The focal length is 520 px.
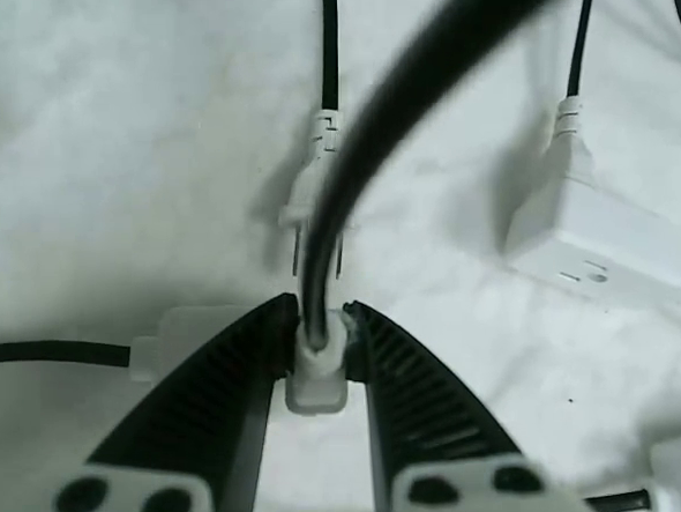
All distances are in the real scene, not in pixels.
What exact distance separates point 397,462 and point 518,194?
10.5cm

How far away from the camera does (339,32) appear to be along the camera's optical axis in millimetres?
161

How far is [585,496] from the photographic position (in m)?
0.15

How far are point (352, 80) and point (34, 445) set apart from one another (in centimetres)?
13.4

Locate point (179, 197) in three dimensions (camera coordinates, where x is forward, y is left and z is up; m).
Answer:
(0.148, 0.046, 0.017)

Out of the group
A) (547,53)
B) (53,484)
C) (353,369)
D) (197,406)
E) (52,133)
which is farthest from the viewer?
(547,53)

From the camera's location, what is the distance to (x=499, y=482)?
7.6 cm

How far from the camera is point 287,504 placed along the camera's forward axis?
0.14 m

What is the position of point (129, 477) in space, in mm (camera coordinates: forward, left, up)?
(76, 30, -32)

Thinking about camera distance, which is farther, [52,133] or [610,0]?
[610,0]

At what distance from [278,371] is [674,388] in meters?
0.13

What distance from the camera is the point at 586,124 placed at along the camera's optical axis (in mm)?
169

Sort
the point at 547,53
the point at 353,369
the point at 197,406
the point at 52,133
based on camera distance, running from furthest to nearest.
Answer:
the point at 547,53 → the point at 52,133 → the point at 353,369 → the point at 197,406

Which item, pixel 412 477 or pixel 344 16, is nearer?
pixel 412 477

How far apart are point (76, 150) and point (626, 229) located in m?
0.15

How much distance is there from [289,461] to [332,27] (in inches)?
5.01

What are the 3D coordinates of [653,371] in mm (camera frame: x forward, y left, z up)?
(162, -98, -36)

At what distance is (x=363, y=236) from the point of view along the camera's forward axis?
154mm

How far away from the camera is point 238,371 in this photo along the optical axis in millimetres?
106

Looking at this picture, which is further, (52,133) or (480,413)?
(52,133)

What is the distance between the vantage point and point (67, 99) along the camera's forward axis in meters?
0.15

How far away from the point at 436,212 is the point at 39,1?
13.0cm

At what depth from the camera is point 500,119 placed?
16.5 centimetres
